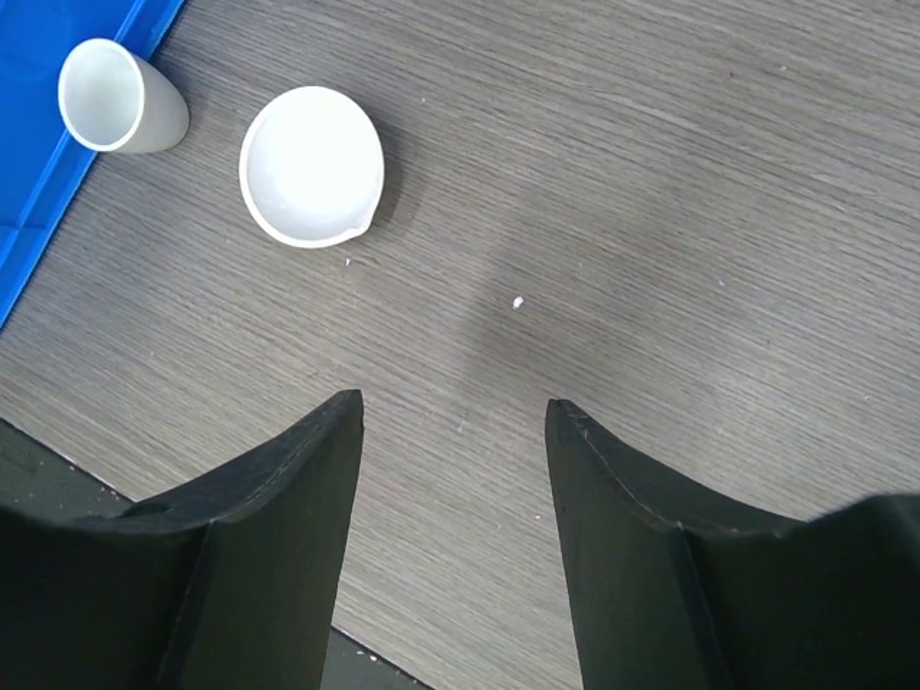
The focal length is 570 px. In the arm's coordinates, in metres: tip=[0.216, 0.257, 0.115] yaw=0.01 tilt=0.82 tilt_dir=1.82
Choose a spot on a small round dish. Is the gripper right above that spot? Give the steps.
Small round dish: at (311, 157)
Spot straight below the gripper: (513, 367)
Offset right in the picture ≈ -0.087 m
Offset up in the picture ≈ 0.091 m
Picture right, in the arm's axes = (cos(yaw), sin(yaw)) = (cos(0.01), sin(0.01)) = (1.000, 0.010)
Picture up, in the arm's axes = (-sin(yaw), cos(yaw)) = (-0.010, 1.000)
Move = offset right × picture right + offset up × picture up = -0.087 × (1.000, 0.010) + 0.091 × (-0.010, 1.000) = (-0.088, 0.090) m
Target = tip + move = (0.216, 0.257) + (-0.088, 0.090) = (0.128, 0.347) m
Distance to move = √((-0.088)² + 0.090²) = 0.126 m
Lined up (within 0.02 m)? 0.126 ≥ 0.02, so no
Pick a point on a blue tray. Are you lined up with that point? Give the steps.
Blue tray: at (43, 164)
Spot straight below the gripper: (513, 367)
Offset right in the picture ≈ -0.222 m
Offset up in the picture ≈ 0.093 m
Picture right, in the arm's axes = (cos(yaw), sin(yaw)) = (cos(0.01), sin(0.01)) = (1.000, 0.010)
Picture up, in the arm's axes = (-sin(yaw), cos(yaw)) = (-0.010, 1.000)
Move = offset right × picture right + offset up × picture up = -0.222 × (1.000, 0.010) + 0.093 × (-0.010, 1.000) = (-0.223, 0.091) m
Target = tip + move = (0.216, 0.257) + (-0.223, 0.091) = (-0.007, 0.348) m
Distance to move = √((-0.223)² + 0.091²) = 0.241 m
Lined up (within 0.02 m)? 0.241 ≥ 0.02, so no
